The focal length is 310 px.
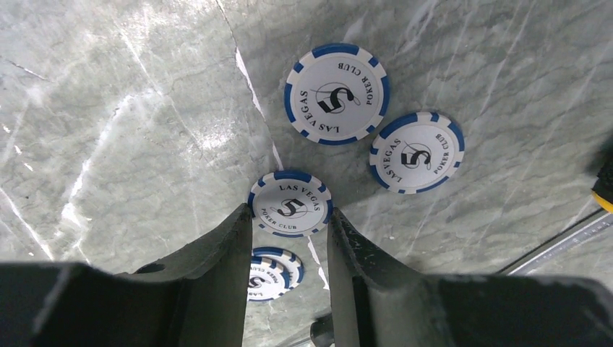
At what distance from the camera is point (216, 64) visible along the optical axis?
0.113 m

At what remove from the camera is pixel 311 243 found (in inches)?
6.69

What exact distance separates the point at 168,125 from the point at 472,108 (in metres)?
0.123

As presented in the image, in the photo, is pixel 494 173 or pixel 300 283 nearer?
pixel 494 173

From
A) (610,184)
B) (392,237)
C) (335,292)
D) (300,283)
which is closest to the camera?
(335,292)

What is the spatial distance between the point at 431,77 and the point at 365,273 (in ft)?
0.264

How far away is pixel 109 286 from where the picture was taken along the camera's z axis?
0.041m

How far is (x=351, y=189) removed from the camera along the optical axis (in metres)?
0.148

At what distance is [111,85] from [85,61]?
1.1 cm

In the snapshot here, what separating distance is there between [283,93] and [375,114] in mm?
37

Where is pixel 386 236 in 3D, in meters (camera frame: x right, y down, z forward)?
(0.043, 0.032, 0.166)

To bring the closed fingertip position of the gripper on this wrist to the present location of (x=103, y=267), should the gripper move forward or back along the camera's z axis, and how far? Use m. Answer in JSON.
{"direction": "forward", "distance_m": 0.034}

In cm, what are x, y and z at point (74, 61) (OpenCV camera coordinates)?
(-8.4, -4.2, 11.2)

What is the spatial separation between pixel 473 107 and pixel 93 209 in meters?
0.181

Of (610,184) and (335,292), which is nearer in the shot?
(335,292)

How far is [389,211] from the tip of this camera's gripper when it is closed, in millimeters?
49

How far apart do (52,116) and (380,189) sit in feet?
0.471

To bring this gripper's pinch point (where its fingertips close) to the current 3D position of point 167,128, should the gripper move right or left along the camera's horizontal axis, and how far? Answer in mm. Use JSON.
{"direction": "left", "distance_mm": 51}

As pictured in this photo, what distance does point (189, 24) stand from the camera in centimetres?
10.5

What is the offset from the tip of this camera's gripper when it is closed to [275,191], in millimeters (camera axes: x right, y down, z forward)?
(-8, -10, -6)

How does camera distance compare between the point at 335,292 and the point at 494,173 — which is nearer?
the point at 335,292

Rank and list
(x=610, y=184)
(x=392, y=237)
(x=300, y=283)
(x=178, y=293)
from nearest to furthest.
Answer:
(x=178, y=293)
(x=610, y=184)
(x=392, y=237)
(x=300, y=283)

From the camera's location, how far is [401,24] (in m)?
0.105

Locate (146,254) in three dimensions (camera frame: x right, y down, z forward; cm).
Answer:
(-9.0, 4.5, 17.6)

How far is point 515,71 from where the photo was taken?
11.4 centimetres

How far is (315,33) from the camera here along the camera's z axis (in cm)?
10.7

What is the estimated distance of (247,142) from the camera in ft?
0.435
